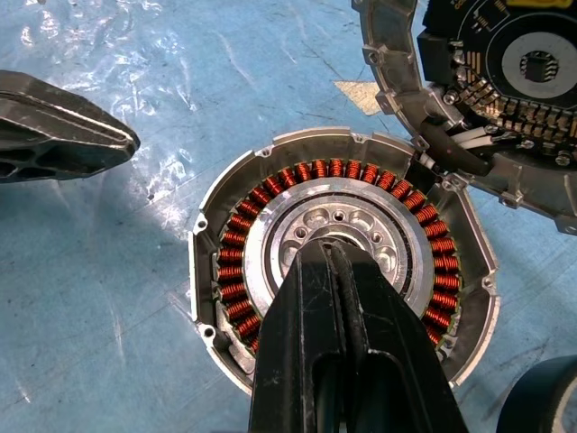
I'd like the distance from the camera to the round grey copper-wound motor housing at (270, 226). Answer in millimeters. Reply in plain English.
The photo places the round grey copper-wound motor housing at (270, 226) at a depth of 120 mm.
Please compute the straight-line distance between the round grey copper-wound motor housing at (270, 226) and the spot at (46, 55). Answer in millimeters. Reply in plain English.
The 3D distance between the round grey copper-wound motor housing at (270, 226) and the spot at (46, 55) comes to 181 mm.
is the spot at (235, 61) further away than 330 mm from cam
nope
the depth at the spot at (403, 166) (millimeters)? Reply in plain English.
The camera is separated from the spot at (403, 166) by 130 mm.
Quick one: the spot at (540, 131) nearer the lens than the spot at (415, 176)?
yep
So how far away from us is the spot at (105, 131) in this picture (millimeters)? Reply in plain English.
The distance between the lens and the spot at (105, 131) is 104 mm.
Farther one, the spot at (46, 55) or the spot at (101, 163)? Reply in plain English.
Of the spot at (46, 55) and the spot at (101, 163), the one farther from the camera is the spot at (46, 55).
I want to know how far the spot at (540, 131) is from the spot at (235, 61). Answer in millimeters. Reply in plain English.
The distance from the spot at (540, 131) to the spot at (235, 61) is 154 mm.
